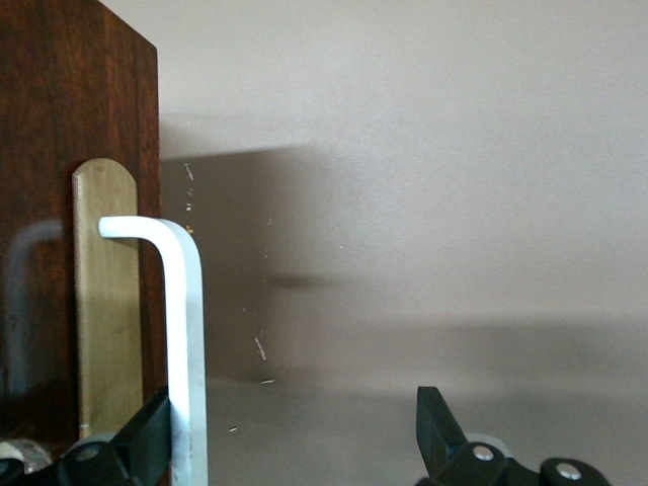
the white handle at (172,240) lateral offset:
left by 4.2cm
